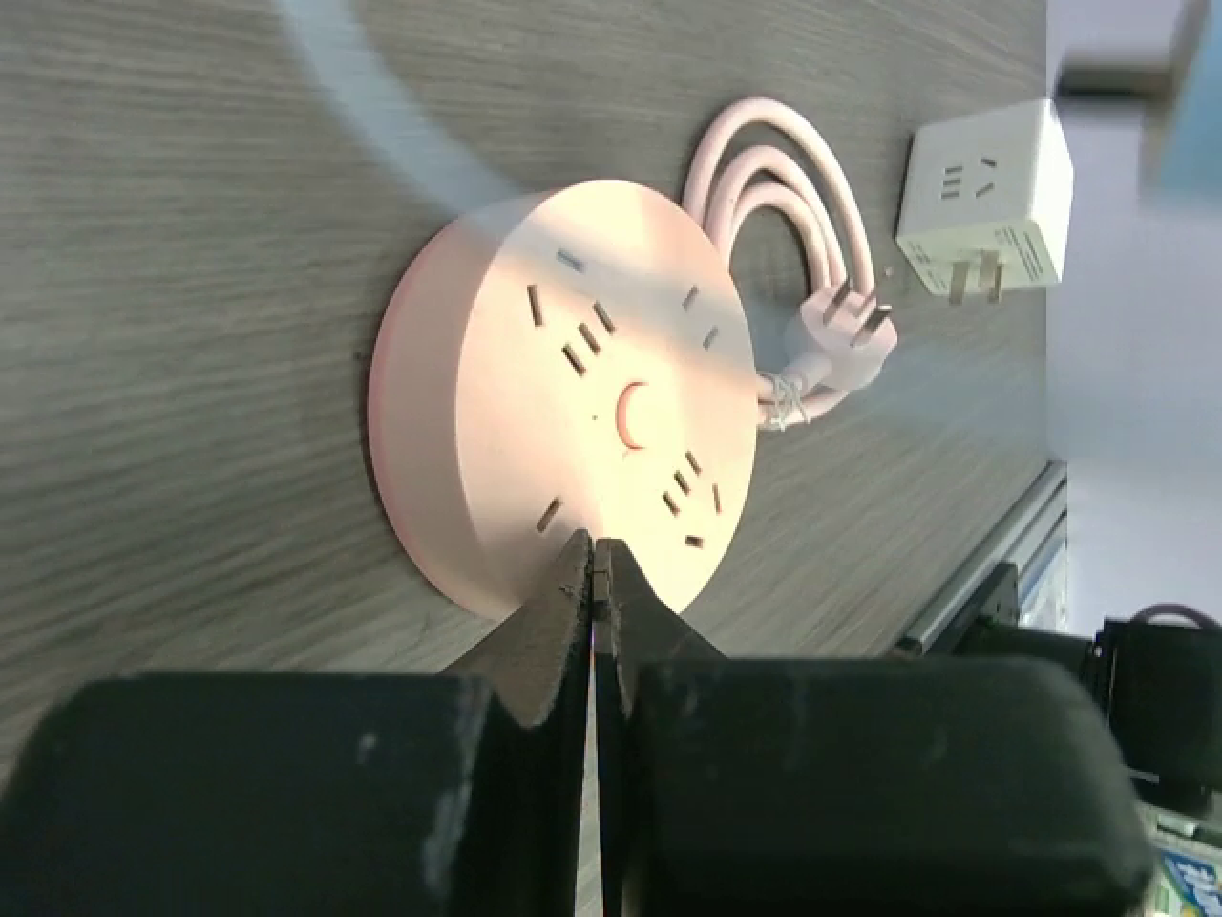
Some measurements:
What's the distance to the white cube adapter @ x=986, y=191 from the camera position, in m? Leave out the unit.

0.317

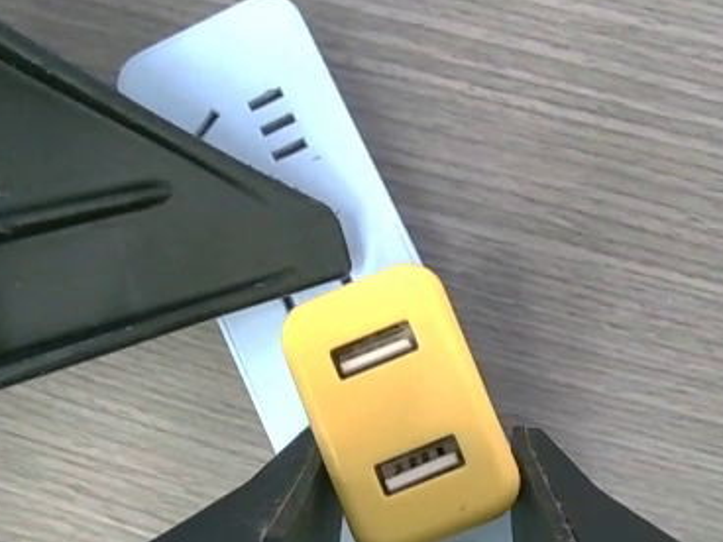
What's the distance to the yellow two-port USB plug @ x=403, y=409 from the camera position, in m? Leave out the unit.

0.120

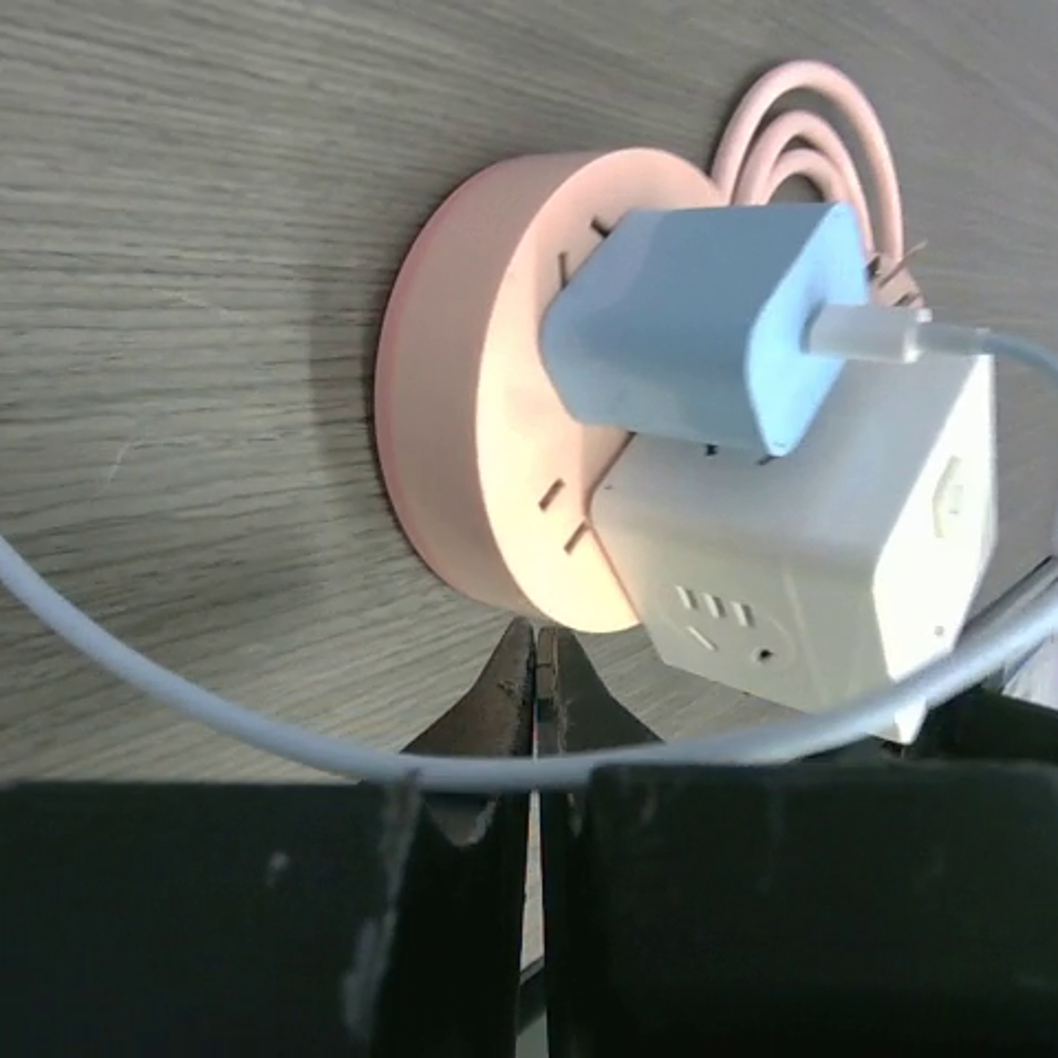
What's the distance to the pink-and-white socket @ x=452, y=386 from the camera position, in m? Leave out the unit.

0.149

